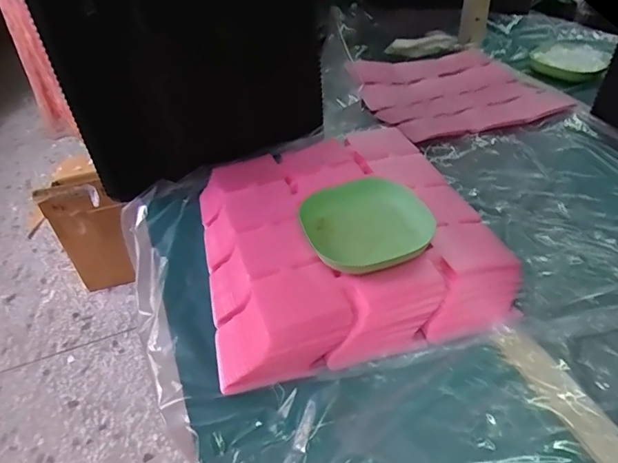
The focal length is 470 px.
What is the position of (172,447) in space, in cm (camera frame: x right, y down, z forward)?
(-33.6, 53.3, 116.1)

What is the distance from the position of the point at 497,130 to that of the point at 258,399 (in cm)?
61.3

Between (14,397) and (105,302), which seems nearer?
(14,397)

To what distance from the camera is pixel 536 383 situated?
436 millimetres

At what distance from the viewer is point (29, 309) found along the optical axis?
1454mm

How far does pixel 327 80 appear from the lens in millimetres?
894

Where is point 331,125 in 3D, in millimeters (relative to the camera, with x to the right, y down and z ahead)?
(38, -178, 790)

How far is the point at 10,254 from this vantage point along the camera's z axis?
161.1cm

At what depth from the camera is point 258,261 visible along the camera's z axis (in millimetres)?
544

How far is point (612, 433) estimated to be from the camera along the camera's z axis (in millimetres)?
400

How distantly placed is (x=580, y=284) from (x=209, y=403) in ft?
1.387

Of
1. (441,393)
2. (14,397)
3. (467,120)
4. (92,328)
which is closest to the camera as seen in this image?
(441,393)

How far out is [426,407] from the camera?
0.415 m

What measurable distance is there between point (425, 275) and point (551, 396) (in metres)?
0.160

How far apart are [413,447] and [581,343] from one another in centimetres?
21.3

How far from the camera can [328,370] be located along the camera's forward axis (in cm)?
46.4

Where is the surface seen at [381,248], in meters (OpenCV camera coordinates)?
(0.084, 0.020, 0.551)

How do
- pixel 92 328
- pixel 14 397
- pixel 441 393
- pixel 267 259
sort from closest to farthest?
1. pixel 441 393
2. pixel 267 259
3. pixel 14 397
4. pixel 92 328

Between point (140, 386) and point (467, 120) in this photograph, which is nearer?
point (467, 120)

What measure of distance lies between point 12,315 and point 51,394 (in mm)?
312

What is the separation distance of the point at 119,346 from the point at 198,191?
0.888 metres

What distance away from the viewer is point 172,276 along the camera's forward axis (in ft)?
1.873
